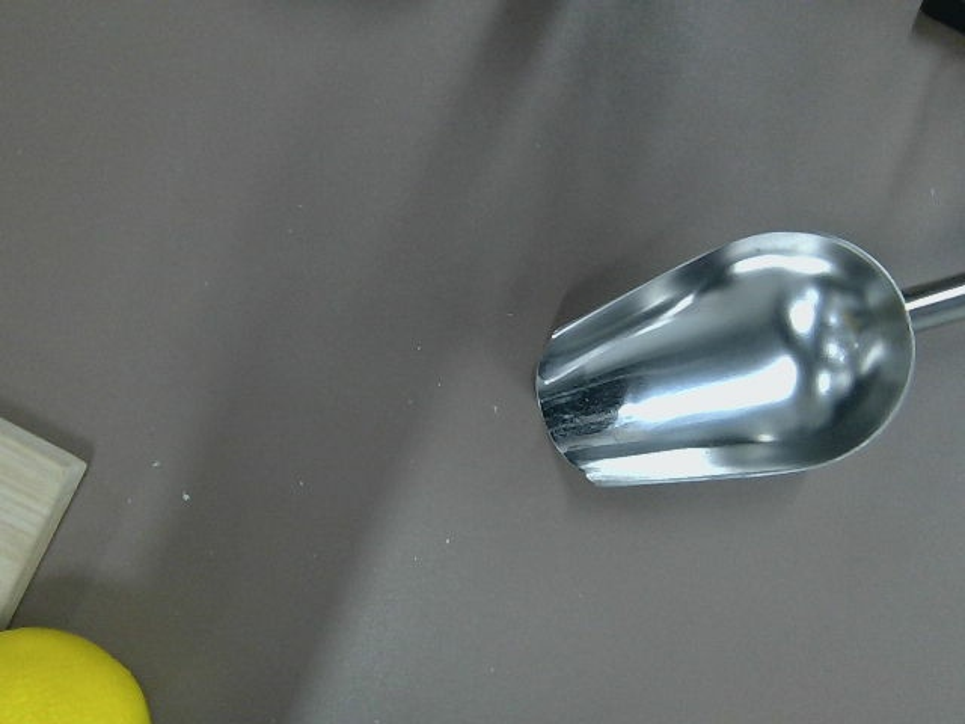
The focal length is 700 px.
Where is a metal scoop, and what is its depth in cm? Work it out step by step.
Pixel: (762, 358)
Edge pixels: (538, 371), (912, 342)
Apparent span = sqrt((912 - 538)**2 + (371 - 342)**2) = 375 px
Actual span ~ 15.1 cm
Depth = focal length * actual span / apparent span = 700 * 15.1 / 375 = 28.2 cm
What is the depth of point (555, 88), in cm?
31.6
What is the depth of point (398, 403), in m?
0.32
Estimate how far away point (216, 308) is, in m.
0.31
